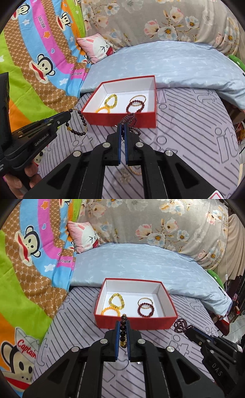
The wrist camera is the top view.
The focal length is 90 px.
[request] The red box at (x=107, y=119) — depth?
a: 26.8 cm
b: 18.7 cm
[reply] a
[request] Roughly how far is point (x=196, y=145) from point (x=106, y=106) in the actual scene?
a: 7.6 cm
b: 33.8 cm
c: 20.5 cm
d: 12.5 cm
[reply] b
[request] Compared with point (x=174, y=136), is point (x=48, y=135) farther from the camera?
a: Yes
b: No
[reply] b
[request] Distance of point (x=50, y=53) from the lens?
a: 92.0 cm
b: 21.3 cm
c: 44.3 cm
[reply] c
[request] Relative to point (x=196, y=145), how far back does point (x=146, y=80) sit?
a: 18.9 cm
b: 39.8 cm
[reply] a
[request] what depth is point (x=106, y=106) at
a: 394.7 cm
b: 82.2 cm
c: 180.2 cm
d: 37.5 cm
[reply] d
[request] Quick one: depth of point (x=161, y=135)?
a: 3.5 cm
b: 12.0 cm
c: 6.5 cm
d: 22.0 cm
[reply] d
